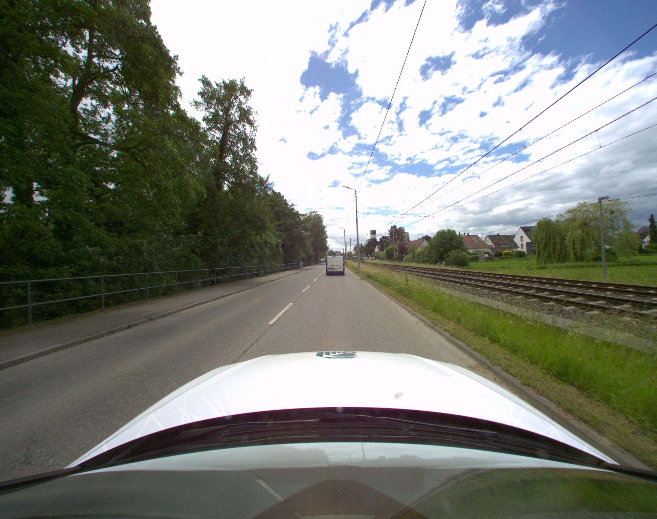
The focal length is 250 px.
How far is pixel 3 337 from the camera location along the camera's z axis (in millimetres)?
5549

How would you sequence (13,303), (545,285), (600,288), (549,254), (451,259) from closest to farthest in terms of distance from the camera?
(13,303), (600,288), (545,285), (451,259), (549,254)

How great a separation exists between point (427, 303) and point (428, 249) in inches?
1957

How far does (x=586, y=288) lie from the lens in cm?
997

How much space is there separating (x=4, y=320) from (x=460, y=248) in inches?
1920

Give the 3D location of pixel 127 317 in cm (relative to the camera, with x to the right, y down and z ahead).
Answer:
(-611, 175, 731)

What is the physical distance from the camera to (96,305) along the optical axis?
8.53 metres

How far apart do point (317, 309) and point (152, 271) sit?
879 cm

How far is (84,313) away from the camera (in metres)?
7.98

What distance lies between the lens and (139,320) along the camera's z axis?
6.78 metres

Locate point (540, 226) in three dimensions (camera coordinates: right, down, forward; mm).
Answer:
(46780, -7046, 55347)

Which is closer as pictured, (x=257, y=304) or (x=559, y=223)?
(x=257, y=304)

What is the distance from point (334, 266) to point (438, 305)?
56.1ft

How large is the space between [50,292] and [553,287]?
18.4m

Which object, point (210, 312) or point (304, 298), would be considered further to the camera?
point (304, 298)

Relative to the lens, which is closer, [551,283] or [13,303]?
[13,303]

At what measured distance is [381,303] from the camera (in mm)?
8448

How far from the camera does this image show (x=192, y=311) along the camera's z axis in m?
8.26

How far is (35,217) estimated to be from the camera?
285 inches

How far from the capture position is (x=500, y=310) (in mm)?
5121

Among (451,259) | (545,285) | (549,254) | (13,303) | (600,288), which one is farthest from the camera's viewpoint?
(549,254)

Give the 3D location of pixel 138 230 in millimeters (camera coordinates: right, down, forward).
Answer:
(-10618, -1487, 13397)

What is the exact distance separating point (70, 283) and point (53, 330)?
8.31 ft
